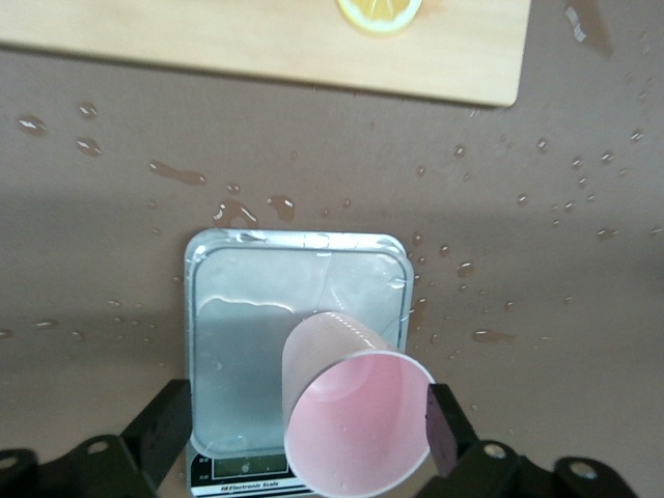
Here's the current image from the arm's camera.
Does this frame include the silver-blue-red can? no
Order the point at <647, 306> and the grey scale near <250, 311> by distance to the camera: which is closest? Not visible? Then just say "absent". grey scale near <250, 311>
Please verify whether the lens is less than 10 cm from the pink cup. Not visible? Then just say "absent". no
